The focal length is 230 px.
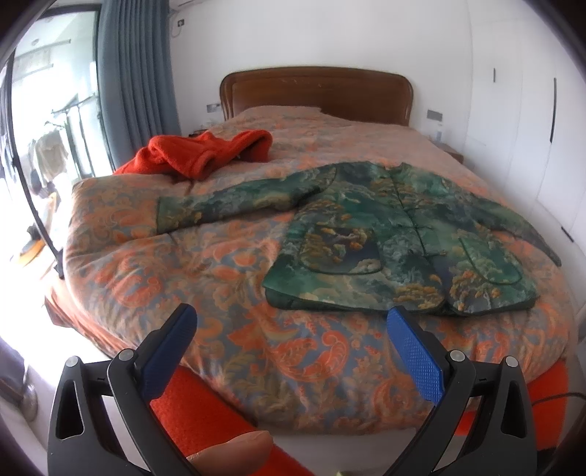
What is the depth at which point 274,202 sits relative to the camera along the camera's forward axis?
1.637ft

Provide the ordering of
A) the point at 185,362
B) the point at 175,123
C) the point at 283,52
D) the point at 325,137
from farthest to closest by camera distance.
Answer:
1. the point at 175,123
2. the point at 283,52
3. the point at 325,137
4. the point at 185,362

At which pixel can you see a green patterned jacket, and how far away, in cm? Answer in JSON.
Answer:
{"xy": [399, 234], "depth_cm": 39.2}

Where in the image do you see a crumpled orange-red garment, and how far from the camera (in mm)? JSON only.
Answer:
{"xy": [206, 152], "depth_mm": 667}

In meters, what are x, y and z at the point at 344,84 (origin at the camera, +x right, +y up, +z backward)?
(0.470, 1.396, -1.598)

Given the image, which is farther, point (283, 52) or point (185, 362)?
point (283, 52)

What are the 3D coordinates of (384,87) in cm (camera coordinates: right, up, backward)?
(83.7, 139.4, -155.5)

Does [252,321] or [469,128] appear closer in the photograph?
[252,321]

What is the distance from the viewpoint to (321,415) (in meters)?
0.21

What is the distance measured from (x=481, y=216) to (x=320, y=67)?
6.160ft

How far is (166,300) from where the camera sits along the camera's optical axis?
0.886 ft

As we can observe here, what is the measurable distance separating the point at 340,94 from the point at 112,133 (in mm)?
1971

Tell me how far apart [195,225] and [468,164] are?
8.953 feet

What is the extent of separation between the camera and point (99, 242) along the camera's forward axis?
13.44 inches

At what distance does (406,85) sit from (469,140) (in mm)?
981

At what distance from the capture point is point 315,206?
1.626ft

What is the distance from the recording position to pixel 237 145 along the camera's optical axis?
0.77 metres

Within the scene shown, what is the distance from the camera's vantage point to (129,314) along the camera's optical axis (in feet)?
0.81

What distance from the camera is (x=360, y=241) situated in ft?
1.26
